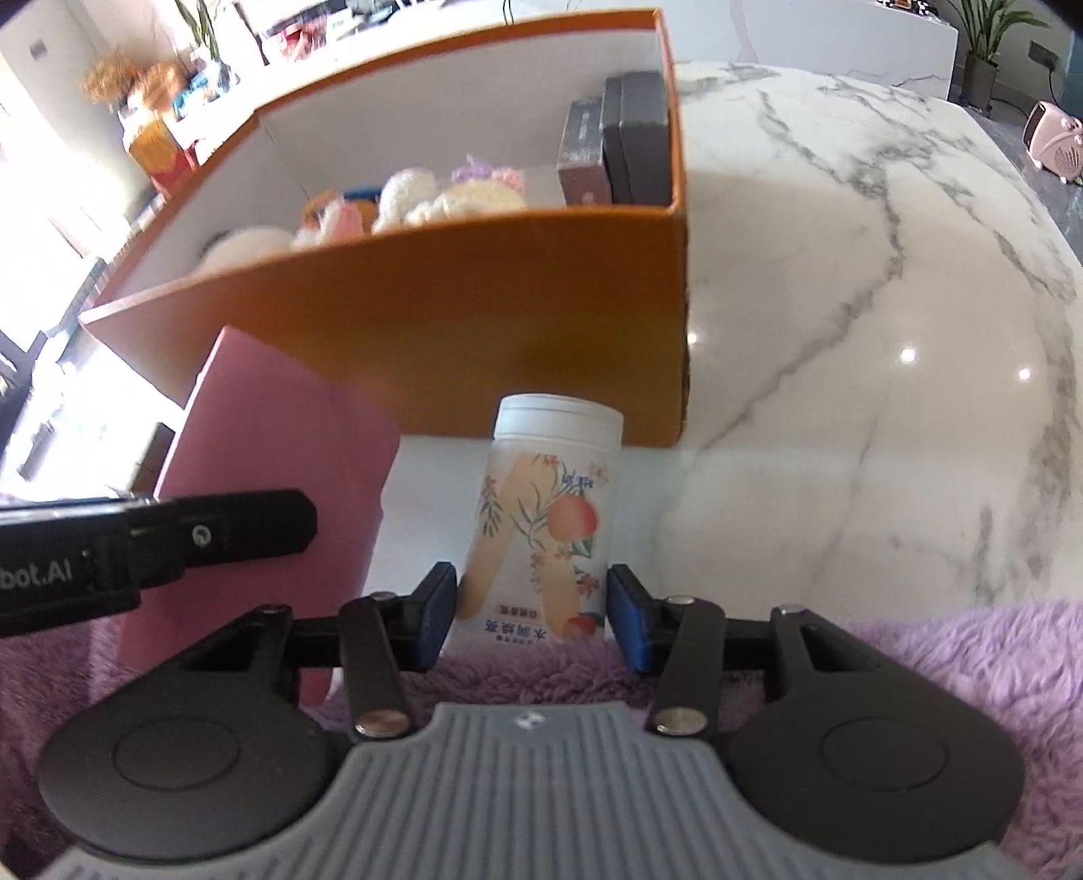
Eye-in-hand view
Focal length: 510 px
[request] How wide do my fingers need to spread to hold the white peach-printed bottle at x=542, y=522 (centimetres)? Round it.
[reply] around 4cm
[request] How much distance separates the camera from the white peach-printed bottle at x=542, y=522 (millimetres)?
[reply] around 130mm
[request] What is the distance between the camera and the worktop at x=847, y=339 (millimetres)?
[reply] around 215mm
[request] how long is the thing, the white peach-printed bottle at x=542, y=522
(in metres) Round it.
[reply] around 0.07m
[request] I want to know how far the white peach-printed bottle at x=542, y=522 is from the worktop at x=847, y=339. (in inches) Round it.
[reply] around 8in
